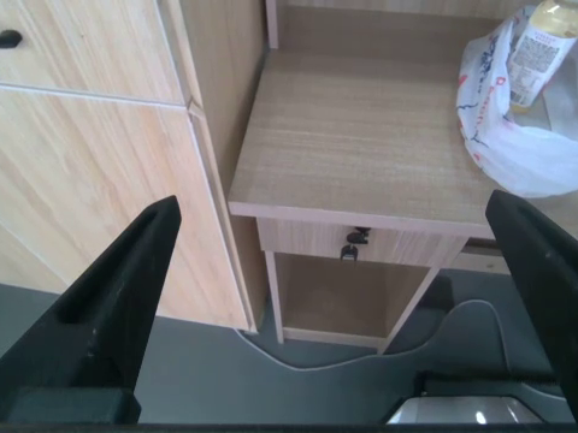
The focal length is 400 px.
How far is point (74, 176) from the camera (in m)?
0.586
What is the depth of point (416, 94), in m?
0.625
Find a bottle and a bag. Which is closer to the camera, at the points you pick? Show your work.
Bottle: pixel (548, 40), depth ~ 50.8 cm
Bag: pixel (540, 160), depth ~ 46.0 cm
Comparison: 46.0 < 50.8
Answer: bag
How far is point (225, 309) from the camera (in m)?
0.956
